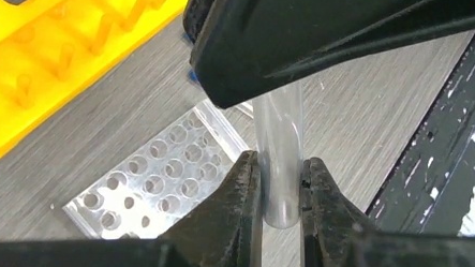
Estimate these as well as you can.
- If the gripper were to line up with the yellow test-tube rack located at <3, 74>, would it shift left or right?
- left
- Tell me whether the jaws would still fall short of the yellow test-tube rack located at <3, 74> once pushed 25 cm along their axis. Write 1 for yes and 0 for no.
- 0
